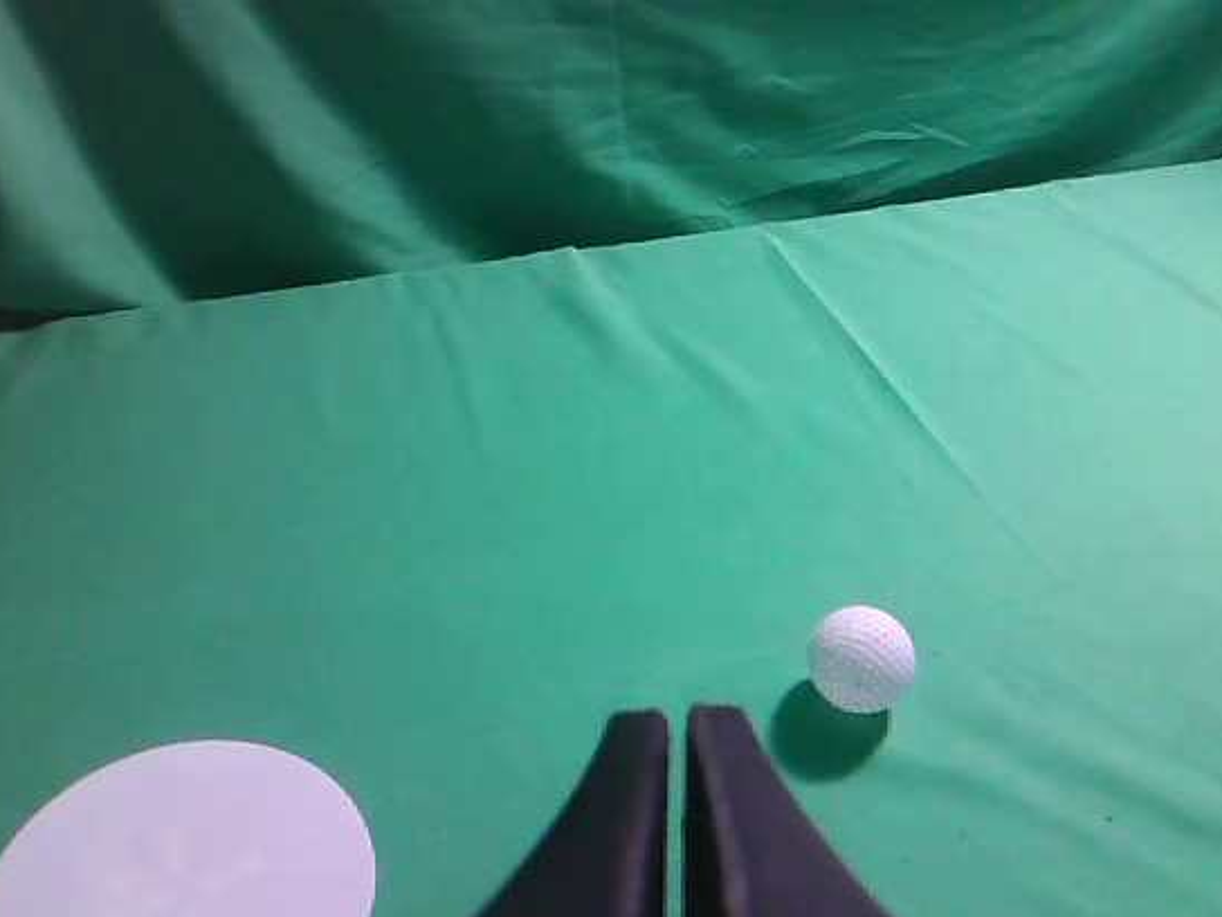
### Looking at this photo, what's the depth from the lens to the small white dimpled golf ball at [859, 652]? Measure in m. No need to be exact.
0.40 m

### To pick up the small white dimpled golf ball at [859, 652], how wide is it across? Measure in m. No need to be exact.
0.04 m

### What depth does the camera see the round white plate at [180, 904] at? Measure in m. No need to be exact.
0.36 m

